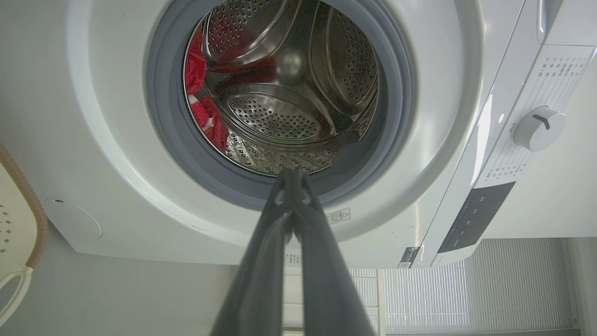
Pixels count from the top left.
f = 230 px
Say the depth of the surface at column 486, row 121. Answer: I'd estimate 28.8 cm.
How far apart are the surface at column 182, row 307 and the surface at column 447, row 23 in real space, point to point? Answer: Around 125.7 cm.
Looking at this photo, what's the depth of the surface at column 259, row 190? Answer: The depth is 41.3 cm.
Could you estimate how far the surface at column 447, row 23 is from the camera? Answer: It's 24.5 cm away.
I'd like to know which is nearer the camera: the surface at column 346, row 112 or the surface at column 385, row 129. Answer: The surface at column 385, row 129 sits closer.
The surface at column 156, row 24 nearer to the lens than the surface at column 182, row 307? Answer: Yes
